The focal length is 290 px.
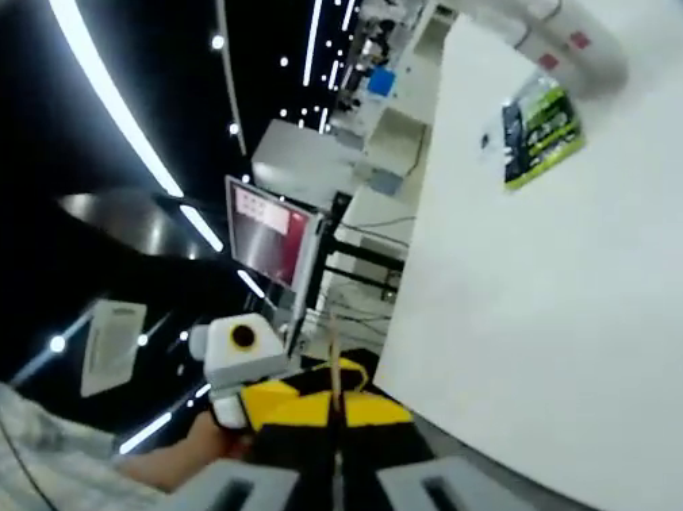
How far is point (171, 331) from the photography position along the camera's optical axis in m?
3.605

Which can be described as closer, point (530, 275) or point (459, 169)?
point (530, 275)

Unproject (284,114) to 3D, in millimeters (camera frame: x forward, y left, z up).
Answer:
(4963, 1092, 2763)

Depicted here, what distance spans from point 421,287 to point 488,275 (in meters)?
0.168

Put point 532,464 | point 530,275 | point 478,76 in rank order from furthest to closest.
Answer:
point 478,76 > point 530,275 > point 532,464

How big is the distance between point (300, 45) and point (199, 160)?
3.060 metres

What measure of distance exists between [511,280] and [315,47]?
235.39 inches

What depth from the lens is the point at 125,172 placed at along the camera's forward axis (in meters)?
1.972

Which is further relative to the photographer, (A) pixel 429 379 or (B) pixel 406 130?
(B) pixel 406 130

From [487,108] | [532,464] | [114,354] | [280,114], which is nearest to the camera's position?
[532,464]

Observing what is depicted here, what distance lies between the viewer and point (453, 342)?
28.0 centimetres

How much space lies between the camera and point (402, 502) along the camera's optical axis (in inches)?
1.65

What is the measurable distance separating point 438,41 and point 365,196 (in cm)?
185.3

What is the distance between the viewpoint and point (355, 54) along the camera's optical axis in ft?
14.186

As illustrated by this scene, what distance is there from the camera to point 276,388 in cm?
13.1

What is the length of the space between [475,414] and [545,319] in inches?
3.98

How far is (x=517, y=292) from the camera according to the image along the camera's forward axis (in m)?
0.208

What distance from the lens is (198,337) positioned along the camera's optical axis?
0.773 ft

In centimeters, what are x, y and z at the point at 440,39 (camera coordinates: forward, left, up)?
(209.0, -98.0, 216.3)

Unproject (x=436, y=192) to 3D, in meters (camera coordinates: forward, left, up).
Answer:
(0.493, -0.174, 0.117)

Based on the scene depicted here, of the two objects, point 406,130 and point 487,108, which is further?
point 406,130

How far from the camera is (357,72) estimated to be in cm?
437.6

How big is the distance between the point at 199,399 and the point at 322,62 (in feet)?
23.592
